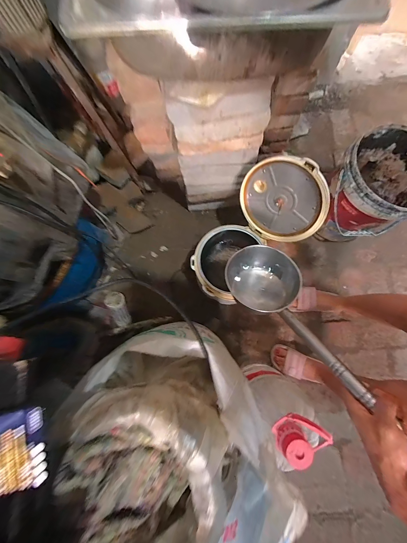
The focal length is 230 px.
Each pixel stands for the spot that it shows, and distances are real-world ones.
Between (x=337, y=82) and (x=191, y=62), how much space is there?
3.532ft

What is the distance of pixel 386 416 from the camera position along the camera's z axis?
299mm

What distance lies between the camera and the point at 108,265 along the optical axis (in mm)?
951

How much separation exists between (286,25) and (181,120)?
266 mm

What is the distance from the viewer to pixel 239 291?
1.856 ft

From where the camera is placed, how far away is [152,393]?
0.277m

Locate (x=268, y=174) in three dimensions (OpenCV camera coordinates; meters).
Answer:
(0.186, -0.278, 0.648)

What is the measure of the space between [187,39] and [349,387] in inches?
25.61

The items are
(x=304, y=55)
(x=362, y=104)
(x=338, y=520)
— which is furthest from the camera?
(x=362, y=104)

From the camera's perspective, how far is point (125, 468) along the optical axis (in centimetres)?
27.4

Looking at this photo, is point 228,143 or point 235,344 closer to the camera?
point 228,143

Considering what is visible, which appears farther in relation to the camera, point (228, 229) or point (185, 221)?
point (185, 221)

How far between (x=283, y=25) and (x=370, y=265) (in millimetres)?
927

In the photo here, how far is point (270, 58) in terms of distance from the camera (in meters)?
0.439

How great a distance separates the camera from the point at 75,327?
2.684ft

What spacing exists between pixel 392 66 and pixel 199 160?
1.259m

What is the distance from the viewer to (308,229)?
0.654 meters

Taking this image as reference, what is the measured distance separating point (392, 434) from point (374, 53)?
1.647m

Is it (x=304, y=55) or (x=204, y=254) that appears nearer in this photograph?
(x=304, y=55)

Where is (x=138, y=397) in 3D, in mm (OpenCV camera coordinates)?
(-77, 148, 267)

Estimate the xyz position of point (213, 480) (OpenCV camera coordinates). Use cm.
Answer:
(1.1, 23.2, 25.2)

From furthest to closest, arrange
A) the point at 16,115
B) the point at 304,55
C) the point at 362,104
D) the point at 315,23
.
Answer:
the point at 362,104, the point at 16,115, the point at 304,55, the point at 315,23

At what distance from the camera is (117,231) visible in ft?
3.064
